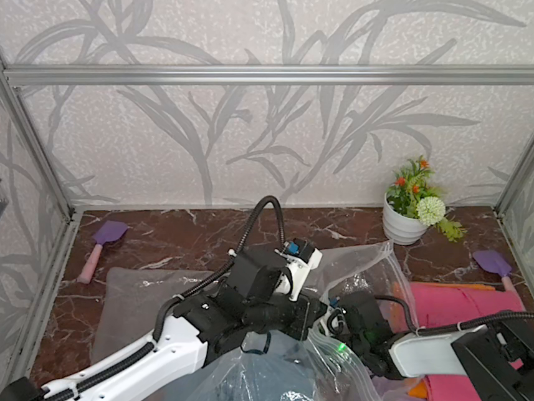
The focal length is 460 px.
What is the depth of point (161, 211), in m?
1.243
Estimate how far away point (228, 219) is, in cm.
121.5
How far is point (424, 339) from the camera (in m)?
0.663
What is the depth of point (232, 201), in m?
1.259
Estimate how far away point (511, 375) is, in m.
0.517
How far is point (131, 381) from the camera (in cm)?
48.8
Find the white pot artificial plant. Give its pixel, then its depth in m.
(413, 202), 1.030 m
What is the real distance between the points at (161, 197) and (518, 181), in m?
0.936
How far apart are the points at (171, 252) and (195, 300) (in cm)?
57.3
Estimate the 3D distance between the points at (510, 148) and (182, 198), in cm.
85.1
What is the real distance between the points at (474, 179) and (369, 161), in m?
0.293
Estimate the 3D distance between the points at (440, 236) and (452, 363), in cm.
52.5
